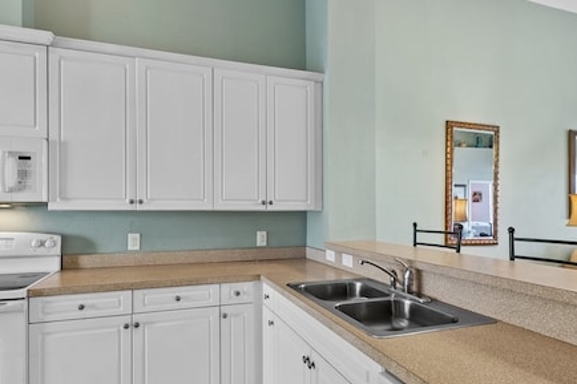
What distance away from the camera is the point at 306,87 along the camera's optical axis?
9.41 feet

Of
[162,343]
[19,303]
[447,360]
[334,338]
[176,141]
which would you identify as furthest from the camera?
[176,141]

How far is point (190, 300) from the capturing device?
2.19 m

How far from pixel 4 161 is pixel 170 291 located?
1.20 meters

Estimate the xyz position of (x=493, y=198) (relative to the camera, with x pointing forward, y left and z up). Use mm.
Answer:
(4202, -2166, -84)

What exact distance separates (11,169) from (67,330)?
97cm

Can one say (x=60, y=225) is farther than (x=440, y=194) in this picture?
No

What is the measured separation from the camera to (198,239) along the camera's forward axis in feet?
9.26

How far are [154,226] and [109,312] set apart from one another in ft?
2.67

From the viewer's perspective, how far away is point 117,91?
7.70 ft

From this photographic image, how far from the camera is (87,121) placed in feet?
7.43

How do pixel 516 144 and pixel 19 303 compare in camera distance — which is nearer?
pixel 19 303

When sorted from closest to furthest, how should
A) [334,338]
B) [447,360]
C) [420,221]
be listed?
1. [447,360]
2. [334,338]
3. [420,221]

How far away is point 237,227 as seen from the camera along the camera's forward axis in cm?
295

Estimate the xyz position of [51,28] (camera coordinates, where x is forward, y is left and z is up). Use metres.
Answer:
(2.49, 1.62, 1.11)

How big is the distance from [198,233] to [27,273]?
1.15m

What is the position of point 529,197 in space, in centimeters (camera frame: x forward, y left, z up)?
(447, -269, -7)

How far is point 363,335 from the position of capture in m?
1.24

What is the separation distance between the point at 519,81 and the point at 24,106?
479cm

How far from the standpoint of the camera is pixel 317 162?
2891 mm

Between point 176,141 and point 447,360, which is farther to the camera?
point 176,141

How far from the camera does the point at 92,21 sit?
2615 millimetres

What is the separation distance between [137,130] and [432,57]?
3.12m
